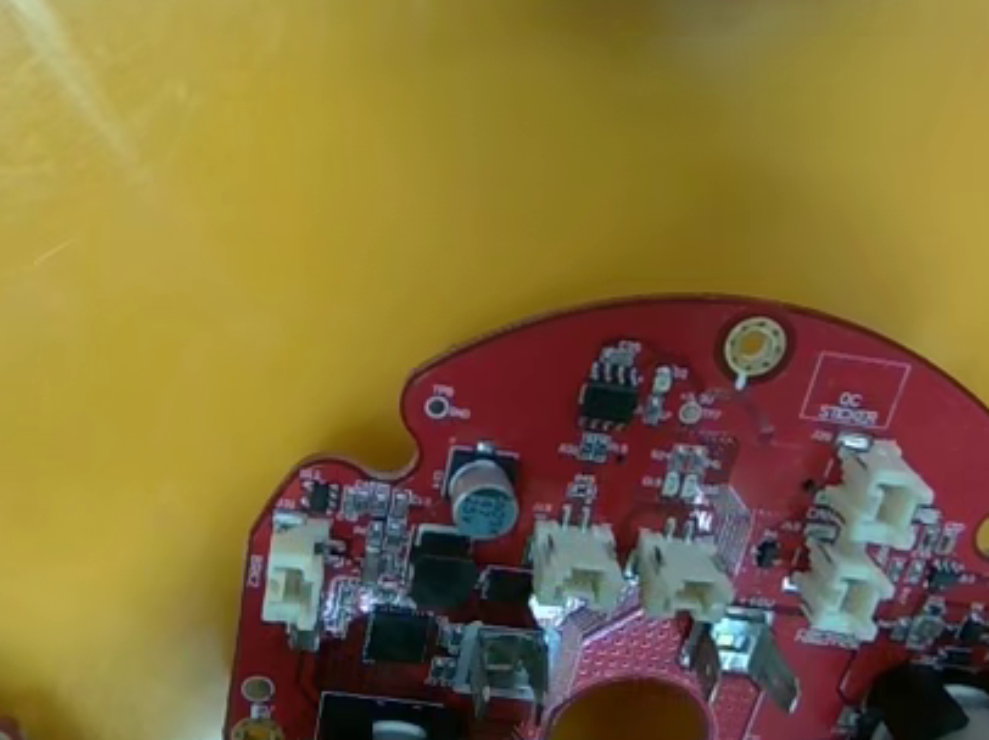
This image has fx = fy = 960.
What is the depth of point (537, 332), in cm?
9.1
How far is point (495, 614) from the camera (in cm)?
10.2
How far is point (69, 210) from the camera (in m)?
0.09
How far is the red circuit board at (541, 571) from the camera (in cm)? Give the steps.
True size ≈ 6.8 cm
Edges: (286, 485), (868, 682)
Size in pixels = √((868 − 286)² + (682 − 485)²) = 614 px
Distance from the camera = focal length × true size ÷ size in pixels = 960 × 6.8 ÷ 614 = 10.6 cm
